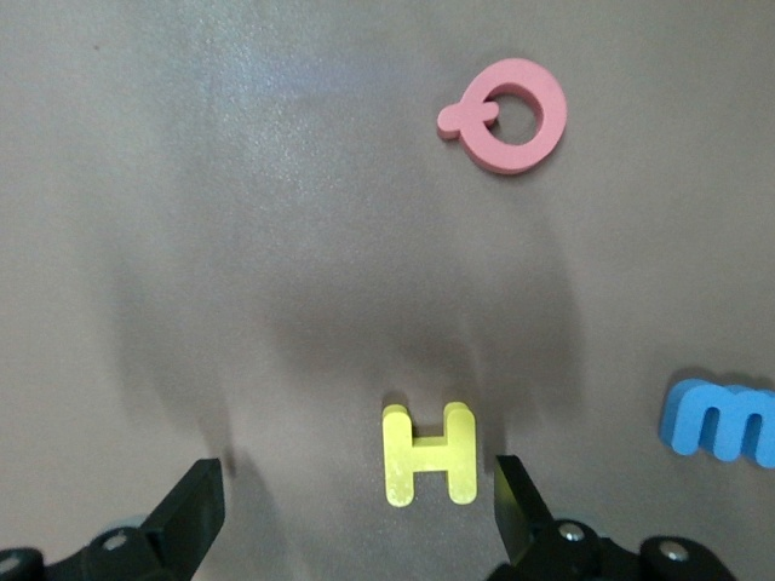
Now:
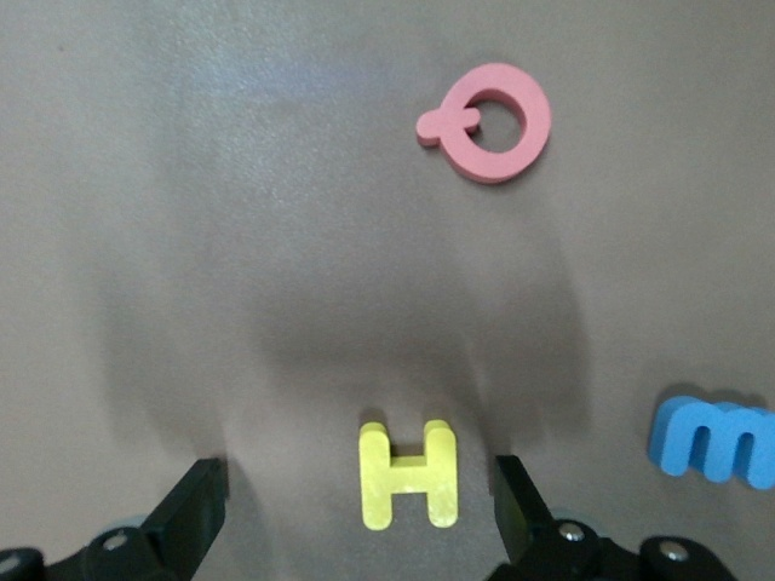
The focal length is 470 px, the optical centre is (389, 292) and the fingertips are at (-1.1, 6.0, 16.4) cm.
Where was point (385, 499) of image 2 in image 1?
[407, 477]
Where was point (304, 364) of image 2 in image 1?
[329, 349]
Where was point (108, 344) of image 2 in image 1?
[123, 335]
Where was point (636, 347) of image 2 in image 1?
[648, 332]
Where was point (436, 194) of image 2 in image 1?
[455, 185]
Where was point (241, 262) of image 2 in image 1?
[268, 251]
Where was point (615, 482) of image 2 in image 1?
[627, 462]
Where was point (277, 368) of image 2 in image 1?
[303, 352]
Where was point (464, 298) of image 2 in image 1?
[482, 285]
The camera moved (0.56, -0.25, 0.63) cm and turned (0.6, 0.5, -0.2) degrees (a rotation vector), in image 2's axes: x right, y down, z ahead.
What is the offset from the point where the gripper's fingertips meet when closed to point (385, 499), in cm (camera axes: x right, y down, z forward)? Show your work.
Same point in image 1: (407, 477)
Lens distortion: small
With the camera's turn undone = (407, 477) rotated by (-0.6, -0.5, 0.2) degrees = (402, 483)
Disparity in x = 402 - 385 = 17 px
Pixels from centre = 402 - 389 = 13 px
Depth = (focal length × move right - pixels from centre × move ahead) / disparity = (470 × 0.56 - 13 × 0.63) / 17 = (263.2 - 8.19) / 17 = 255.01 / 17 = 15.0 cm
Right of the camera = (x - centre x) × depth / focal length = (385 - 389) × 15.0 / 470 = -0.1 cm
Down from the camera = (y - centre y) × depth / focal length = (499 - 292) × 15.0 / 470 = 6.6 cm
Offset = (right, down, depth) - fingertips = (-0.1, 6.6, 15.0) - (-1.1, 6.0, 16.4) = (1.0, 0.6, -1.4) cm
Between the fingers? yes
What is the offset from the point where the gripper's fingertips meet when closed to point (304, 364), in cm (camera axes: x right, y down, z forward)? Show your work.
Same point in image 1: (329, 349)
Lens distortion: small
With the camera's turn undone = (329, 349) rotated by (-0.6, -0.5, 0.2) degrees = (325, 354)
Disparity in x = 325 - 304 = 21 px
Pixels from centre = 325 - 389 = -64 px
Depth = (focal length × move right - pixels from centre × move ahead) / disparity = (470 × 0.56 - (-64) × 0.63) / 21 = (263.2 - (-40.32)) / 21 = 303.52 / 21 = 14.5 cm
Right of the camera = (x - centre x) × depth / focal length = (304 - 389) × 14.5 / 470 = -2.6 cm
Down from the camera = (y - centre y) × depth / focal length = (364 - 292) × 14.5 / 470 = 2.2 cm
Offset = (right, down, depth) - fingertips = (-2.6, 2.2, 14.5) - (-1.1, 6.0, 16.4) = (-1.5, -3.8, -1.9) cm
Between the fingers? no
